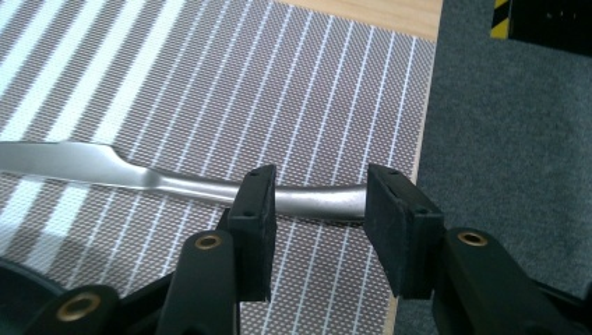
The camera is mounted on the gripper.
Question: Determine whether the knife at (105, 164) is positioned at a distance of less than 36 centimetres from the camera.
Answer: yes

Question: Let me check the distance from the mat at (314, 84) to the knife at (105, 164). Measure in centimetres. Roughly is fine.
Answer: approx. 12 centimetres

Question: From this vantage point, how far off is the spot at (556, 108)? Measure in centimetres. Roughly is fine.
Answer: approx. 91 centimetres

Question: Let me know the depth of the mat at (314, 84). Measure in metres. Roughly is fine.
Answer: approx. 0.17 metres

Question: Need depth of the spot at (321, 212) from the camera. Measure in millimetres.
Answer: approx. 145 millimetres

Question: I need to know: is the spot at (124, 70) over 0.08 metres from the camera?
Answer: yes

